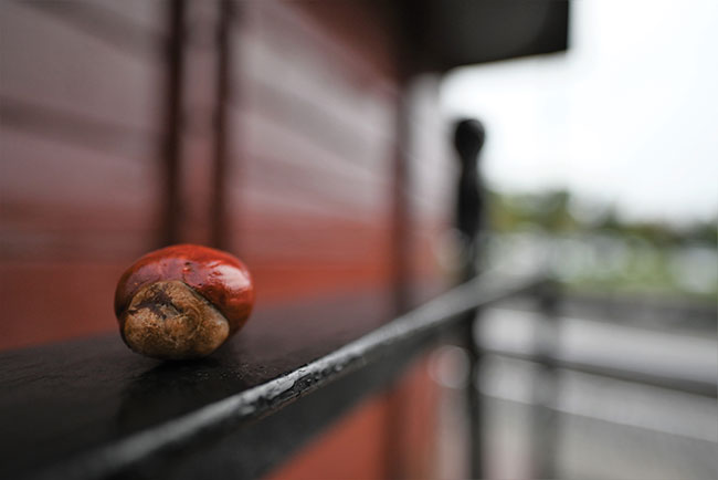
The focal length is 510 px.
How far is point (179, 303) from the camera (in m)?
0.111
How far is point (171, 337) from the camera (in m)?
0.110
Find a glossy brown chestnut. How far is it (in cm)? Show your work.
Position in the image: (182, 301)
Endpoints: (117, 319), (252, 283)
Apparent size = sqrt((252 - 117)^2 + (319 - 283)^2) = 140 px
True size: about 3.1 cm
Depth = focal length * true size / apparent size = 510 * 3.1 / 140 = 11.3 cm
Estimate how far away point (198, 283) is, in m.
0.113
